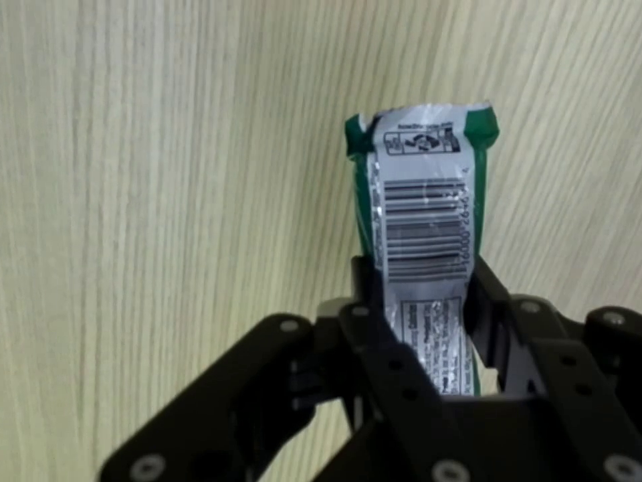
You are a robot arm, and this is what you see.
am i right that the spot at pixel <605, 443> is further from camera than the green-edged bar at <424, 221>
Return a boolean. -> False
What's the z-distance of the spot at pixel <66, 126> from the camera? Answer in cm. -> 22.5 centimeters.
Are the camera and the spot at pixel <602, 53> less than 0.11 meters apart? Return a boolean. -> False
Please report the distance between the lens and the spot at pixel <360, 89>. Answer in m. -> 0.214 meters.
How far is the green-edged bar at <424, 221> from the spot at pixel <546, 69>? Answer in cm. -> 11.3 centimeters.
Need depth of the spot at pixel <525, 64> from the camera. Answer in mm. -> 207 millimeters.
